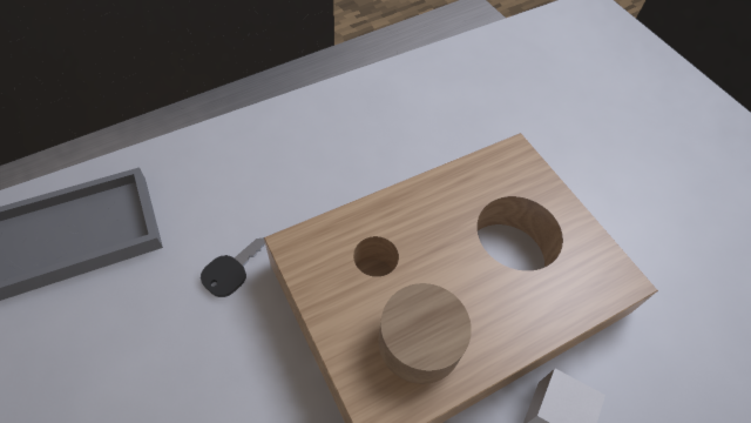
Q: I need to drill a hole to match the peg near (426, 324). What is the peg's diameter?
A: Approximately 41 mm.
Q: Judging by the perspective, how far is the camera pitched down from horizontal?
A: Approximately 57 degrees.
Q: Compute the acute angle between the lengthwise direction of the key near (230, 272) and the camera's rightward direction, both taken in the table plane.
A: Approximately 50 degrees.
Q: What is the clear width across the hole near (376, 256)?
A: Approximately 25 mm.
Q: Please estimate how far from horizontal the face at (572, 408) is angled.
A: Approximately 0 degrees.
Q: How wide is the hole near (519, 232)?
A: Approximately 49 mm.
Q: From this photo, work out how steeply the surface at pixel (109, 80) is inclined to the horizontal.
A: Approximately 90 degrees.
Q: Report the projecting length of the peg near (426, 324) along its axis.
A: Approximately 22 mm.
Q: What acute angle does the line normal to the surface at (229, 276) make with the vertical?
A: Approximately 0 degrees.
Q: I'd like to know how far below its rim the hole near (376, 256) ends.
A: Approximately 27 mm.
